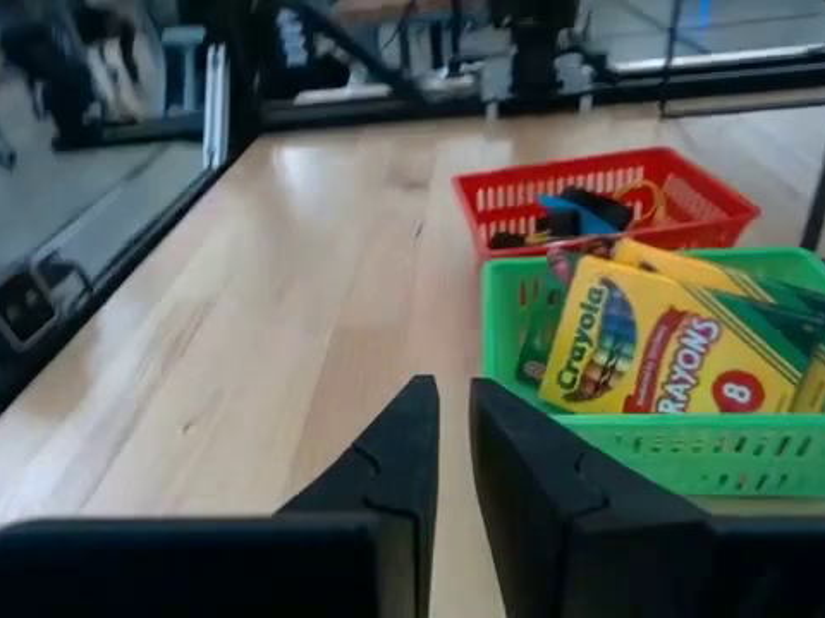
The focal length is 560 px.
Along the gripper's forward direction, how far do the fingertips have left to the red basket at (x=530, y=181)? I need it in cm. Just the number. 29.2
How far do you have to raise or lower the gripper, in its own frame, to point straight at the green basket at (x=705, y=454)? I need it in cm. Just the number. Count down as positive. 6.6
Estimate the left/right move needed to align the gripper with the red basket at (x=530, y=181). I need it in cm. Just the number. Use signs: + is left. -7.3
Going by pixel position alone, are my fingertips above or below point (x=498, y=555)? above
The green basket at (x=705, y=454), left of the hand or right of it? right
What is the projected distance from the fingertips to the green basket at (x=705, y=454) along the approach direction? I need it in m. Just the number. 0.076
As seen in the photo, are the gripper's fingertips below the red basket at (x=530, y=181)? yes
